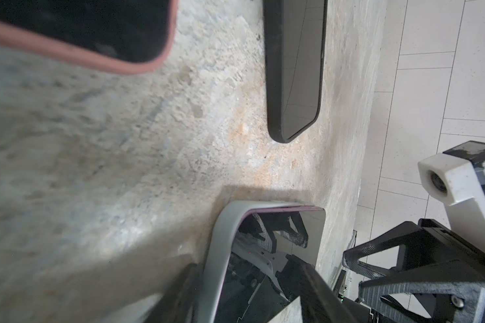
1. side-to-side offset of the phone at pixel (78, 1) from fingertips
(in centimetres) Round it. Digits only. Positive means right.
-3
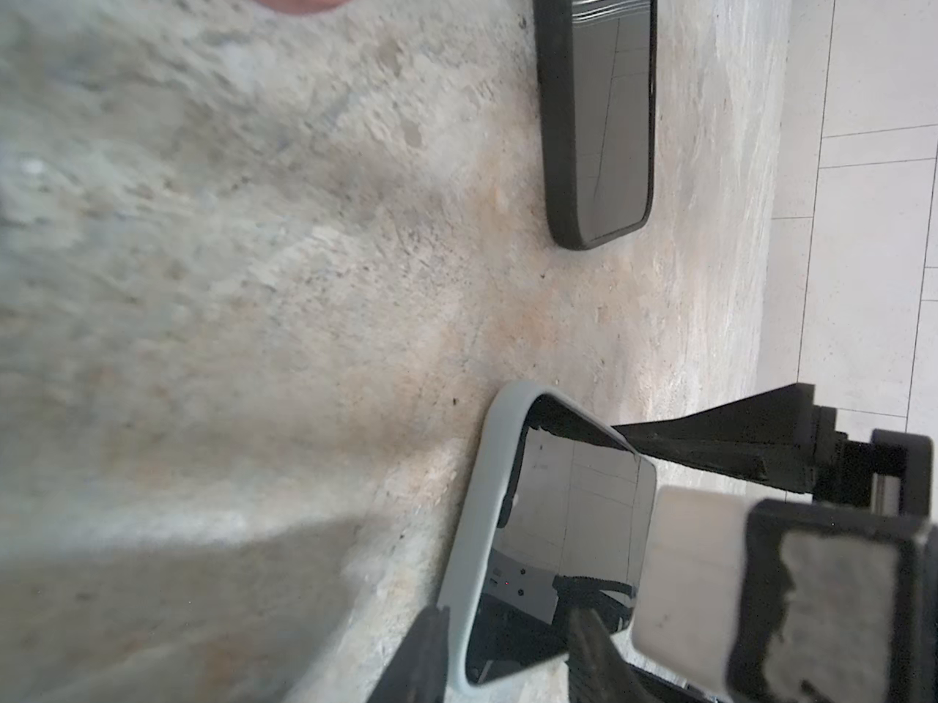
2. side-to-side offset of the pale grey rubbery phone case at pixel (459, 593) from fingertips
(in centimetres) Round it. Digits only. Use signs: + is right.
-1
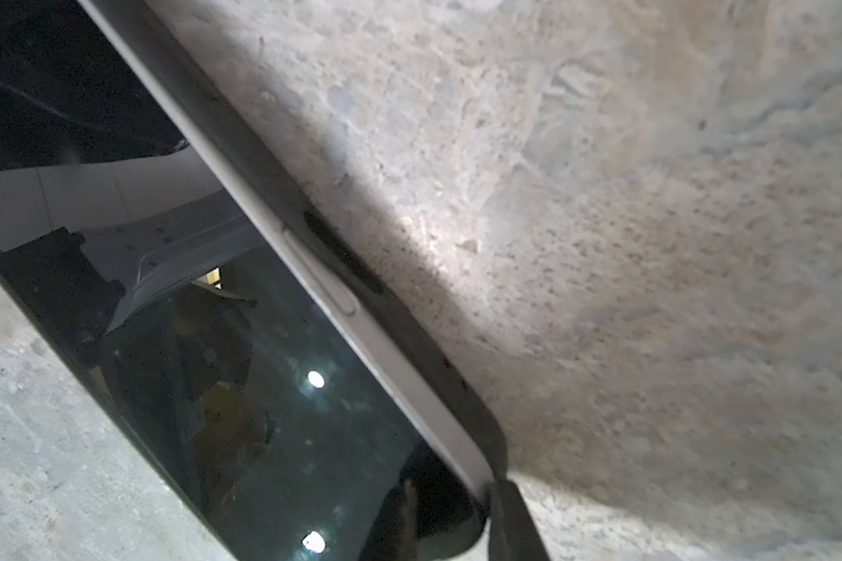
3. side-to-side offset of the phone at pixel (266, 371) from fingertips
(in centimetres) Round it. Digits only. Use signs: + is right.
-3
